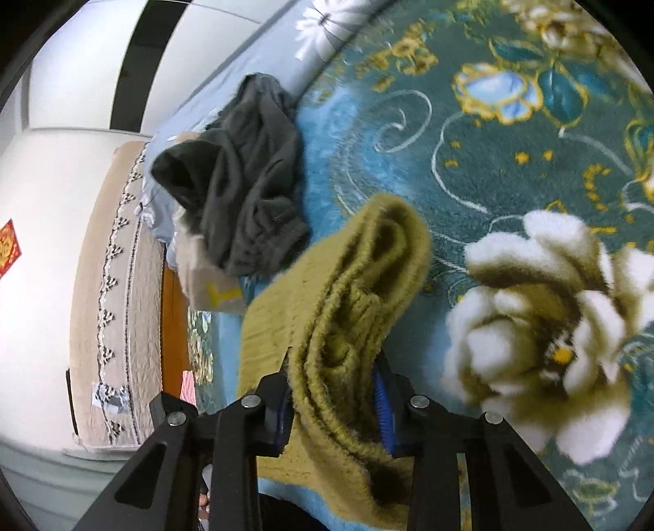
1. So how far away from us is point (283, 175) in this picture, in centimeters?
Approximately 29.2 cm.
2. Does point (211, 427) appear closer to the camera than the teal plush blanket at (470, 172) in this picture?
yes
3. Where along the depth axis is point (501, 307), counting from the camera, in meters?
The depth is 0.129 m.
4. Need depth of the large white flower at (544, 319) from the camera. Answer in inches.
4.2 in.
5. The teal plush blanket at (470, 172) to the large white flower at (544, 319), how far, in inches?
That's roughly 4.4 in.
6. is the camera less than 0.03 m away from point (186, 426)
no
